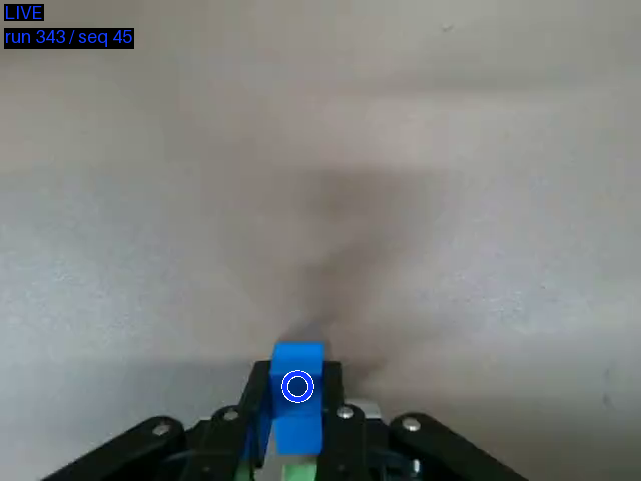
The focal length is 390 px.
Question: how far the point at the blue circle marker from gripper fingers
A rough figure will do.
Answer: 1 in away.

